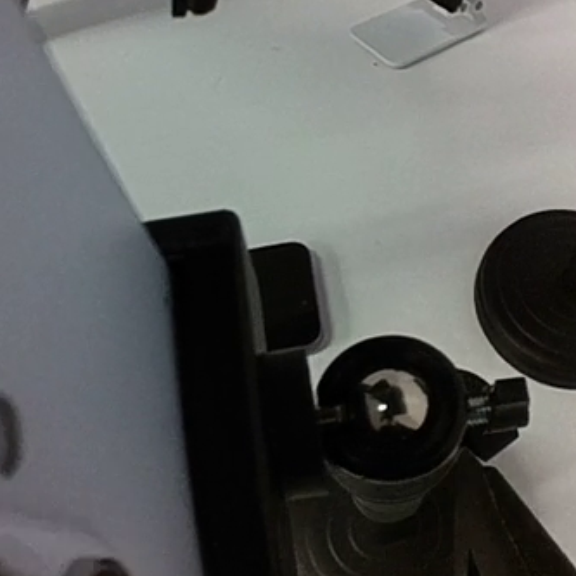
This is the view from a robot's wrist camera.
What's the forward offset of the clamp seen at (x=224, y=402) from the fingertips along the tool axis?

0.5 cm

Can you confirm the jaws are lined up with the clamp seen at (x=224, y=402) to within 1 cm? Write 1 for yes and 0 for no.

0

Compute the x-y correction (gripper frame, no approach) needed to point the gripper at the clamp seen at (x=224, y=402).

left by 0.9 cm, up by 2.3 cm

